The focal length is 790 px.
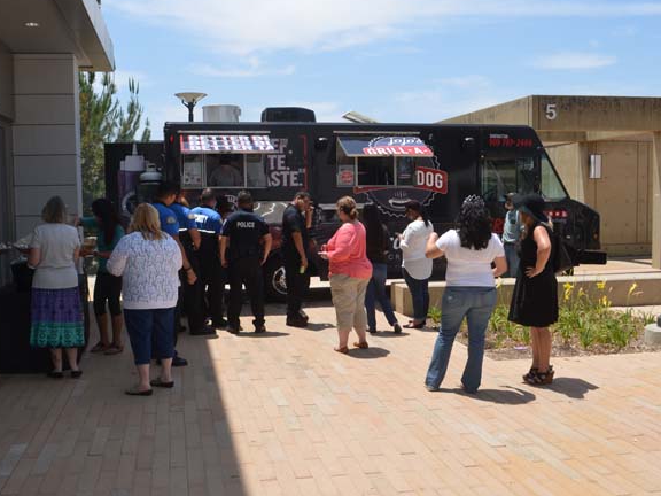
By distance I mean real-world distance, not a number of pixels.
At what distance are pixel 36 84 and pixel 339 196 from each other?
4.89 m

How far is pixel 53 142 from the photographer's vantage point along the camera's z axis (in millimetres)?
11885

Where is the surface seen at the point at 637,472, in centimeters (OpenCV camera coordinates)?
(191, 140, 504)

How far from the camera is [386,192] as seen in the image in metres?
12.2

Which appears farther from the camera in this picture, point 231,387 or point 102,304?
point 102,304

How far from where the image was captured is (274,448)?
5415 millimetres

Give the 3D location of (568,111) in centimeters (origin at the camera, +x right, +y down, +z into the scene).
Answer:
(515, -295, 1742)

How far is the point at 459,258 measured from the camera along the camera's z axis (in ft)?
22.2

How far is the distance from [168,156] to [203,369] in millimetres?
4649

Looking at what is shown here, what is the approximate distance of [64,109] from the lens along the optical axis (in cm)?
1188

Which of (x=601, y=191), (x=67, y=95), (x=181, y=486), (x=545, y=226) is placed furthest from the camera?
(x=601, y=191)

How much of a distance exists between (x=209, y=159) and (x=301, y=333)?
10.7 ft

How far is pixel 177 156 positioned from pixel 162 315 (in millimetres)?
5160

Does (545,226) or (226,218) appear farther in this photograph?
(226,218)

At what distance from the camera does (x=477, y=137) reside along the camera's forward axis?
12.8 metres

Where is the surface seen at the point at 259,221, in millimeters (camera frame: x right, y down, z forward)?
(-854, -326, 9572)

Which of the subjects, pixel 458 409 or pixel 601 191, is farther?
pixel 601 191

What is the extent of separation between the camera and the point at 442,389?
23.1 ft

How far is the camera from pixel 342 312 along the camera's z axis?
27.8 feet

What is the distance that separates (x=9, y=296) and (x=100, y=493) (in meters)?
3.46

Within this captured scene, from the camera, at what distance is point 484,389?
23.2 feet

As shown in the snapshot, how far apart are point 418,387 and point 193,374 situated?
214cm

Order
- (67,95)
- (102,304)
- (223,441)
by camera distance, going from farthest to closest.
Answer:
(67,95) > (102,304) > (223,441)
